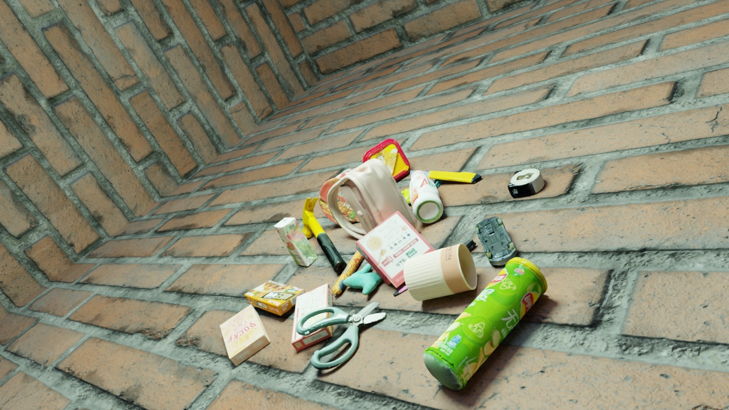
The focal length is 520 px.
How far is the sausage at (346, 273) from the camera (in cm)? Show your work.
Edges: (360, 253), (333, 296)
Actual span ≈ 11.1 cm
Apparent span = sqrt((360 - 333)^2 + (296 - 253)^2) = 51 px
Depth = focal length * actual span / apparent span = 520 * 11.1 / 51 = 113.2 cm
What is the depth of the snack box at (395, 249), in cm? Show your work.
Edges: (359, 238), (402, 284)
Actual span ≈ 12.6 cm
Apparent span = sqrt((402 - 359)^2 + (284 - 238)^2) = 63 px
Depth = focal length * actual span / apparent span = 520 * 12.6 / 63 = 104.0 cm
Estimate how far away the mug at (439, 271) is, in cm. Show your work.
Edges: (404, 280), (474, 264)
Actual span ≈ 12.9 cm
Apparent span = sqrt((474 - 404)^2 + (280 - 264)^2) = 72 px
Depth = focal length * actual span / apparent span = 520 * 12.9 / 72 = 93.2 cm
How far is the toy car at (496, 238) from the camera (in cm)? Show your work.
Edges: (484, 219), (505, 264)
Actual span ≈ 9.2 cm
Apparent span = sqrt((505 - 484)^2 + (264 - 219)^2) = 50 px
Depth = focal length * actual span / apparent span = 520 * 9.2 / 50 = 95.7 cm
